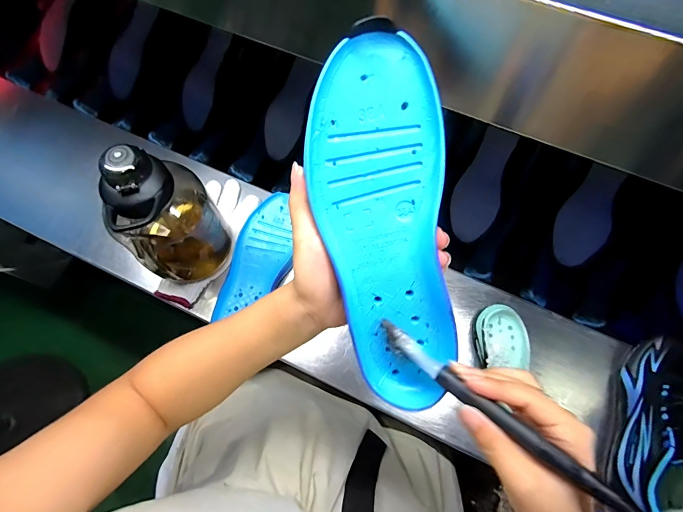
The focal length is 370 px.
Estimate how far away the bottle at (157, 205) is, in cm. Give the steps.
Endpoints: (100, 156), (222, 270)
Actual size: about 22.0 cm
Size in the image = sqrt((222 - 100)^2 + (270 - 156)^2) = 167 px
Distance = focal length * actual size / size in the image = 370 * 22.0 / 167 = 48.7 cm
